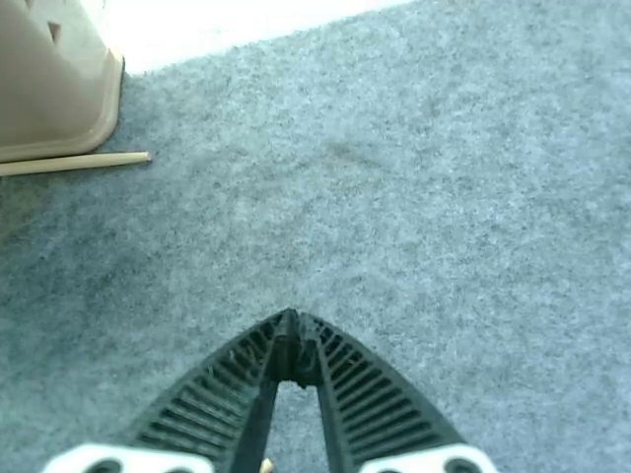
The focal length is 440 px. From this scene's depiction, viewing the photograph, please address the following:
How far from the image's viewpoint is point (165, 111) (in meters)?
0.214

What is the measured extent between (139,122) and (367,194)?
114mm

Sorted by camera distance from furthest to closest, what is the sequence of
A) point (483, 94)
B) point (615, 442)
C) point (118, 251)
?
point (483, 94)
point (118, 251)
point (615, 442)

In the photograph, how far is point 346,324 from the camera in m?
0.167

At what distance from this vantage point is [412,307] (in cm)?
16.8

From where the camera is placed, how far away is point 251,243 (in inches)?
7.17

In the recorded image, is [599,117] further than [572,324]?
Yes

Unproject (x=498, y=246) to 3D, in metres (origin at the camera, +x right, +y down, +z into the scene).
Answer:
(0.068, 0.004, 0.177)

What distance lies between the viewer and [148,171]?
0.199 m

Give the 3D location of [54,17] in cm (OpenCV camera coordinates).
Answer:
(-10.6, -8.5, 17.2)

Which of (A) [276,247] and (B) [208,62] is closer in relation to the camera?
(A) [276,247]

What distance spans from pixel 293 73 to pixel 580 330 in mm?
168

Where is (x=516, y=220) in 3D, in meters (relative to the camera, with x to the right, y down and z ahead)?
(0.077, -0.007, 0.181)

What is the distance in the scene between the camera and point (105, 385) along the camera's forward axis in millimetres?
162

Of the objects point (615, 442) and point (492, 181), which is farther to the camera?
point (492, 181)

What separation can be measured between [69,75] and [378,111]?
132 mm

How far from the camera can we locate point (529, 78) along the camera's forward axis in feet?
0.693

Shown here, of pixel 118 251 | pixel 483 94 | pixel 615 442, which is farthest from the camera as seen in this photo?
pixel 483 94

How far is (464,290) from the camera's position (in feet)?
0.558

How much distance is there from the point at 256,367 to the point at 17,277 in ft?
0.450

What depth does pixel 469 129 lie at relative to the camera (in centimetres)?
20.1

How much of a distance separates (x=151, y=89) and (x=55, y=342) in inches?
4.93

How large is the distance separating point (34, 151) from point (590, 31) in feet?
0.896
